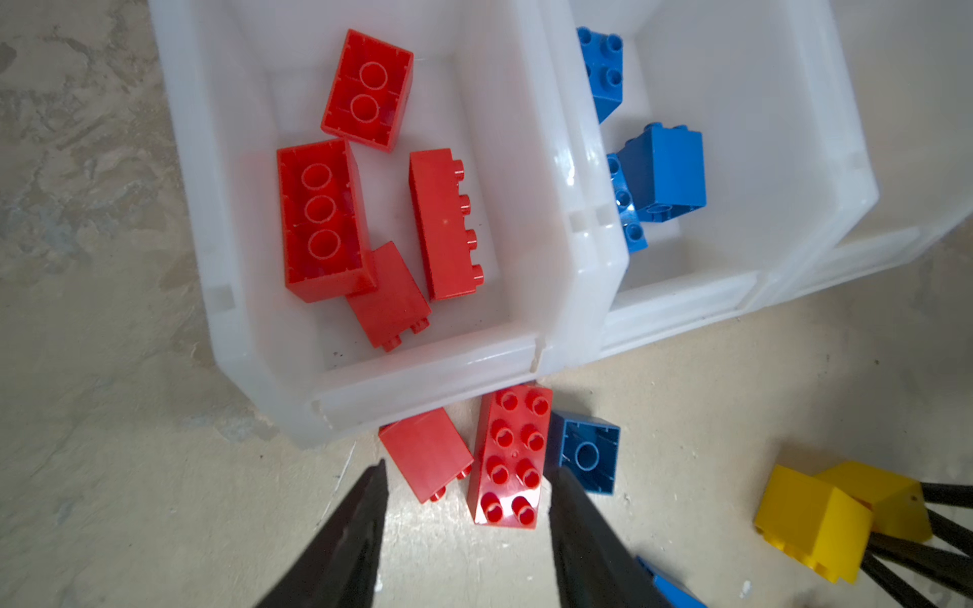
Input: Suppose the red oblong lego at [454, 277] gets packed so it sits right over the blue brick at [660, 157]. In the photo, does the red oblong lego at [454, 277] move left or right?
Output: right
Input: Suppose the red oblong lego at [454, 277] leans over sideways onto the blue brick at [660, 157]. Which side of the red oblong lego at [454, 277] should be propped, left or right, camera's view?
Output: right
